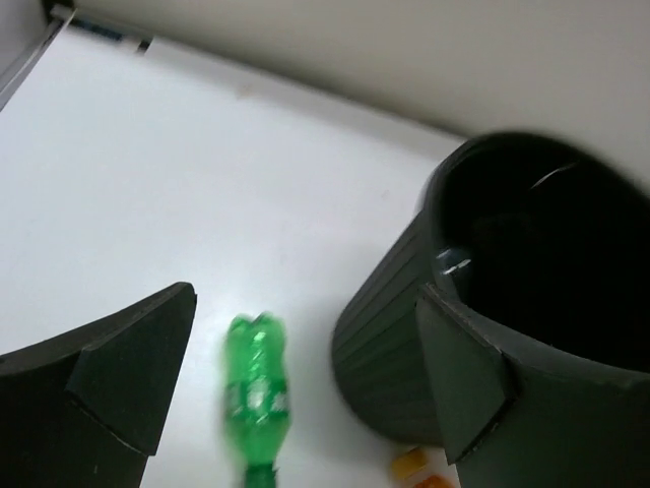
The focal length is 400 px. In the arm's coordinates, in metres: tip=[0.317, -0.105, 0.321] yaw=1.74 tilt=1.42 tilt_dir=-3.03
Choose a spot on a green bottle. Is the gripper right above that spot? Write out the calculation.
Green bottle: pixel (256, 390)
Going straight down, the gripper lands at: (215, 409)
Gap right in the picture ≈ 0.028 m
Gap up in the picture ≈ 0.008 m
Picture right, in the arm's axes = (cos(yaw), sin(yaw)) = (cos(1.74), sin(1.74)) = (-0.168, 0.986)
Picture up, in the arm's axes = (-sin(yaw), cos(yaw)) = (-0.986, -0.168)
Move = gap right × picture right + gap up × picture up = 0.028 × (-0.168, 0.986) + 0.008 × (-0.986, -0.168) = (-0.013, 0.026) m
New position = tip + move = (0.317, -0.105) + (-0.013, 0.026) = (0.304, -0.079) m
Distance to move = √((-0.013)² + 0.026²) = 0.029 m
Lined up (within 0.02 m)? 0.029 ≥ 0.02, so no
